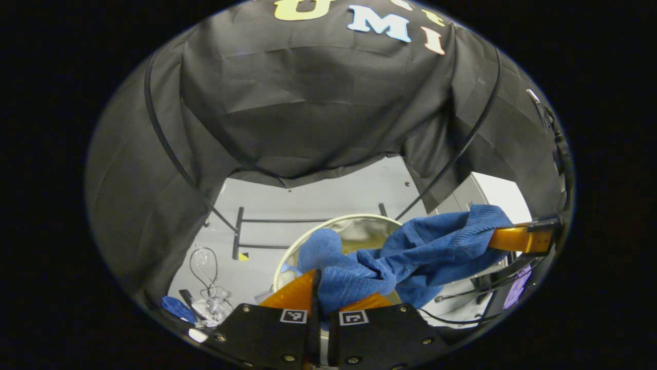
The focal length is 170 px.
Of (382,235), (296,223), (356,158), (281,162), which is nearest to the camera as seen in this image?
(382,235)

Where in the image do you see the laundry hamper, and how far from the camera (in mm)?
(359, 226), 451 mm

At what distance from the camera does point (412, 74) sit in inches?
25.32

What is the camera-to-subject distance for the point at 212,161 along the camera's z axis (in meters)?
0.791

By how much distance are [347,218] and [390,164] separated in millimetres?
1053

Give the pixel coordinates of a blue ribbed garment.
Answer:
[410,254]

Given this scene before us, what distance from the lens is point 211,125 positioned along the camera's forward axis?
68.4 centimetres

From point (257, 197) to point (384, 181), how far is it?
88.4 cm

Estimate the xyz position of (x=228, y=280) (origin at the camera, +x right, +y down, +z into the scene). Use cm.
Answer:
(-48.6, 51.6, 56.6)

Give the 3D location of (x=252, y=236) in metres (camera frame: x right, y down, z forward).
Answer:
(-0.390, 0.290, 0.752)

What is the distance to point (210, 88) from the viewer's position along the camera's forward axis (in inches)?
20.23

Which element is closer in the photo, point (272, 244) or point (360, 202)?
point (272, 244)

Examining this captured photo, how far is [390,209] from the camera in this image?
1.009 metres

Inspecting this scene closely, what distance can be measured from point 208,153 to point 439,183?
5.401ft

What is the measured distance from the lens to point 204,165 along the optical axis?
737mm

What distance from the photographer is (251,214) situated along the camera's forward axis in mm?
834

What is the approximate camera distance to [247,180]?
3.171ft

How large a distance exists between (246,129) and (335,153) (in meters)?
0.565

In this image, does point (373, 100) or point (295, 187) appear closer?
point (373, 100)
